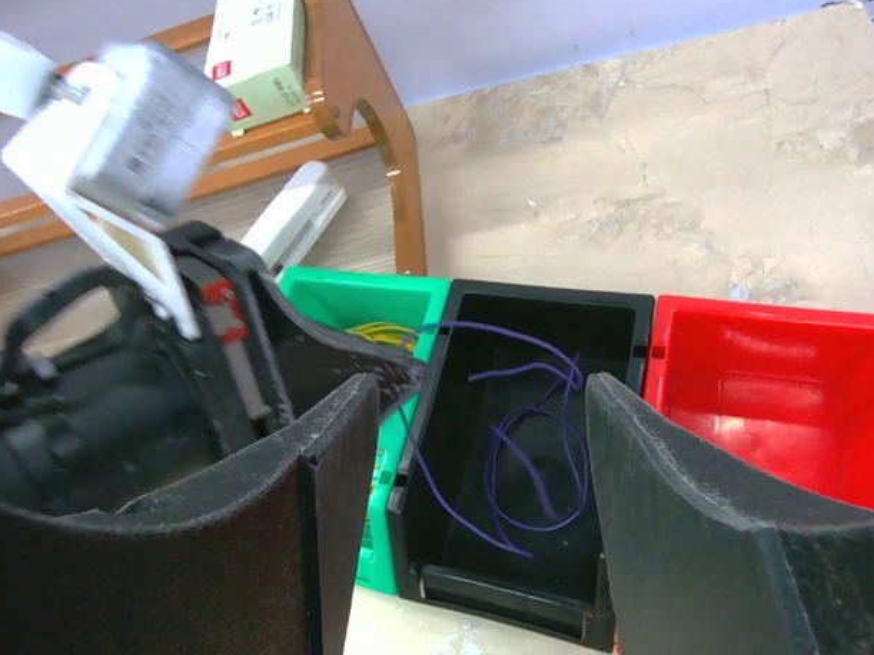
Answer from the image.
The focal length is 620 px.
Query: For the white box near (255, 50), the stationary target, which direction must the black bin near (545, 594) be moved horizontally in the image?
Result: left
Query: Judging by the image, which way, down or up, should the black bin near (545, 594) go to reach the white box near (255, 50)?
Result: up
Query: Does pushing the gripper 51 centimeters ahead make its fingertips undershoot the white box near (255, 50)? Write 1 for yes and 0 for no.
Result: 0
